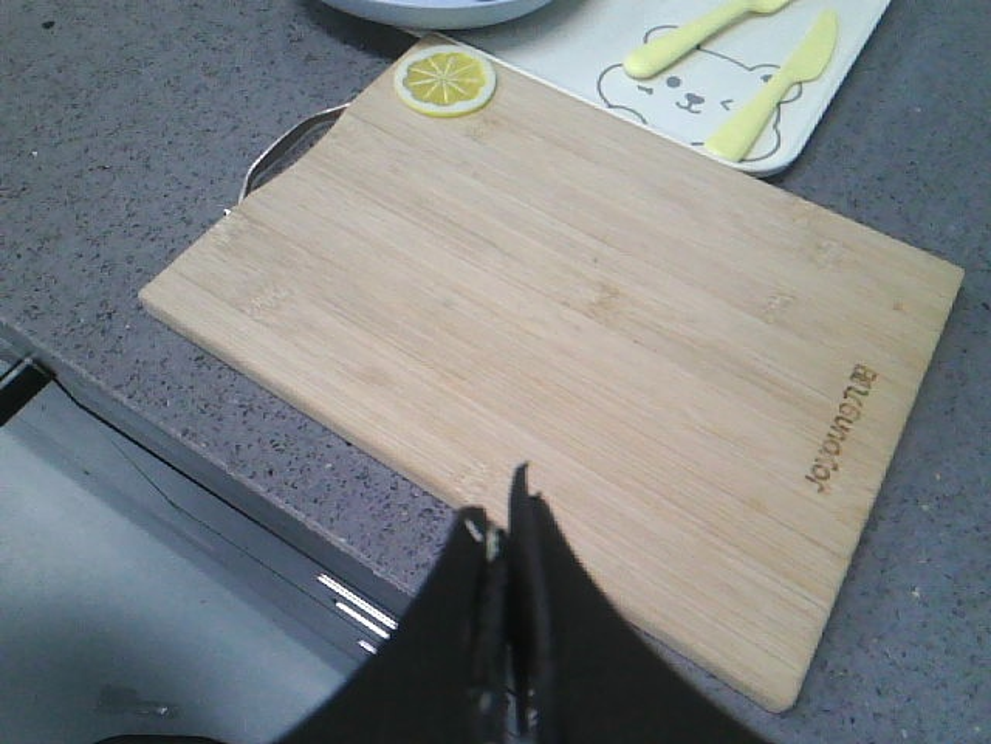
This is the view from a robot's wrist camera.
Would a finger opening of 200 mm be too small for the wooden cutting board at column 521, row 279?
Yep.
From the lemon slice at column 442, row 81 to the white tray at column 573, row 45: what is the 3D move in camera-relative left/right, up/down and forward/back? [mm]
Right: 81 mm, up: 40 mm and forward: 49 mm.
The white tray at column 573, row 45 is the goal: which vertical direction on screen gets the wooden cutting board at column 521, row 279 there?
Up.
